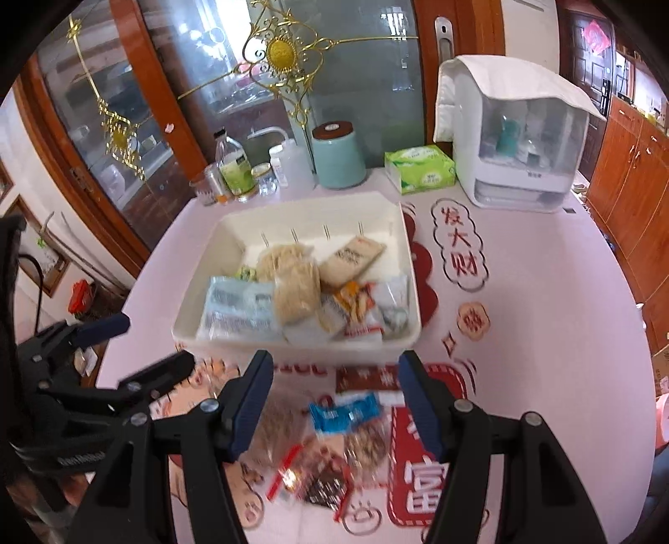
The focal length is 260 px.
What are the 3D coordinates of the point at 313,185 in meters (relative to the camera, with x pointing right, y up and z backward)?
(-0.050, 0.240, -0.561)

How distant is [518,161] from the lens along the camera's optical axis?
32.2cm

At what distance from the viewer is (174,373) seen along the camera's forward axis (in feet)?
0.381

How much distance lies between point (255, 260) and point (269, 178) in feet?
0.794

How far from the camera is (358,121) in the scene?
0.515 meters

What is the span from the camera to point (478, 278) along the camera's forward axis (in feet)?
1.147

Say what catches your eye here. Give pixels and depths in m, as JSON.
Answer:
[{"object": "blue pack", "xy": [346, 412], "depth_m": 0.258}, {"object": "dark pack", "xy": [326, 484], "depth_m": 0.217}]

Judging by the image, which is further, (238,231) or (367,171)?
(367,171)

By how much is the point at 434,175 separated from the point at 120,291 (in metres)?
1.766

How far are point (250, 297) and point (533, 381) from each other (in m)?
0.418

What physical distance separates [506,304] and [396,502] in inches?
12.01

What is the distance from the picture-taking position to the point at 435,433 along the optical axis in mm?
68

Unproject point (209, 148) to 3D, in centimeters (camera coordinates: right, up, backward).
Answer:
(-35.4, 39.2, -57.6)

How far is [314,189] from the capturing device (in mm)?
563

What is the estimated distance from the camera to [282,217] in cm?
41.7

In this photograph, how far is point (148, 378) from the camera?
0.324ft

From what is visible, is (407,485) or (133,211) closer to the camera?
(407,485)
